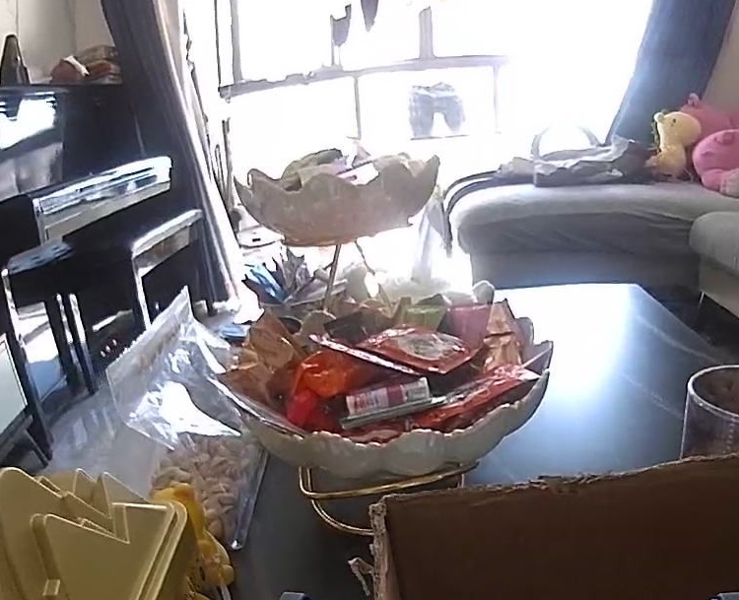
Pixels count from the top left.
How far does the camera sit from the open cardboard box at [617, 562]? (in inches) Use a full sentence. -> Relative to the camera, the open cardboard box at [617, 562] sits at a depth of 10.2 in.
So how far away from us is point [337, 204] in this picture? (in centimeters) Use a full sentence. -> Looking through the camera, point [337, 204] is about 50.3 cm away.
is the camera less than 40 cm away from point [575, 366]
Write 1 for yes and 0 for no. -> 0
